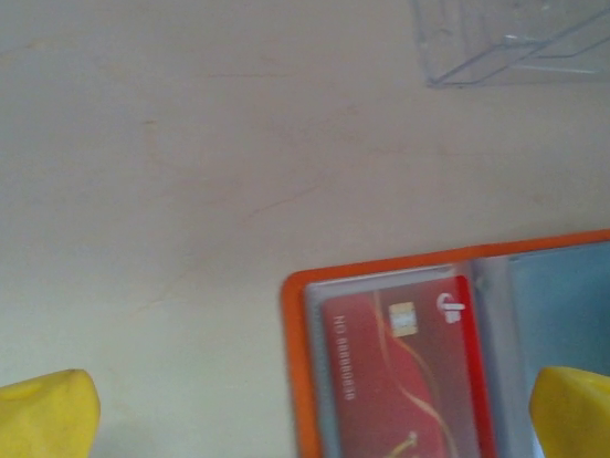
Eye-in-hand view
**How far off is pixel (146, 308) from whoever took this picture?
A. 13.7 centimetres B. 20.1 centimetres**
A

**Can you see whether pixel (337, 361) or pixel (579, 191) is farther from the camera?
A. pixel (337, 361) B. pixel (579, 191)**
B

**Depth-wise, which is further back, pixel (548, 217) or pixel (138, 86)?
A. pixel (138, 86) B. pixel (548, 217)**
B

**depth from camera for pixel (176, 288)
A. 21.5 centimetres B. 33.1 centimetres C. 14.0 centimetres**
C

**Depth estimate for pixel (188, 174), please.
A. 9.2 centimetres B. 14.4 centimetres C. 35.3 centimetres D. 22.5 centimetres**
B

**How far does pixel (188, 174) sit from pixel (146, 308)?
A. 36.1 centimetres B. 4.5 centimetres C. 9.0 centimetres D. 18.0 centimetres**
B

